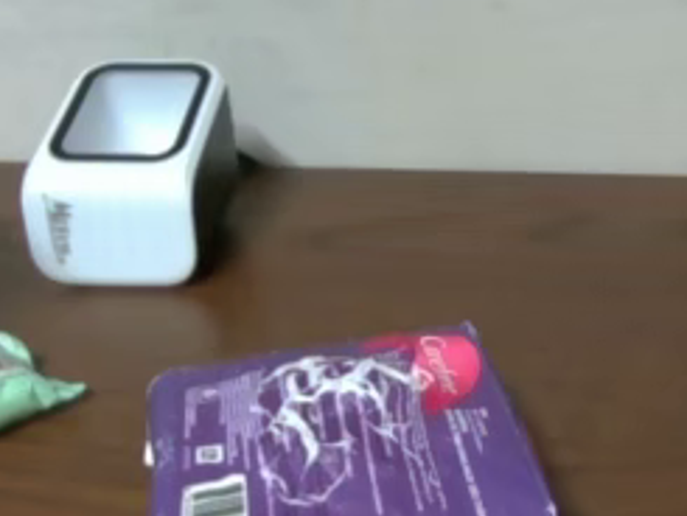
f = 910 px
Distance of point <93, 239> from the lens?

0.487 m

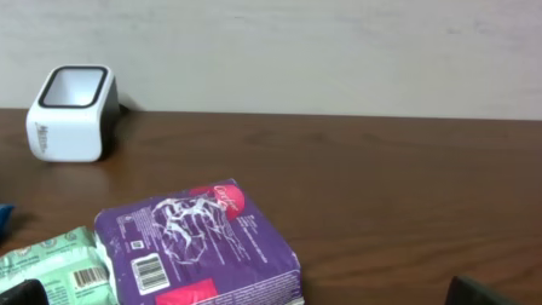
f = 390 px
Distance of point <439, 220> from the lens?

0.404 m

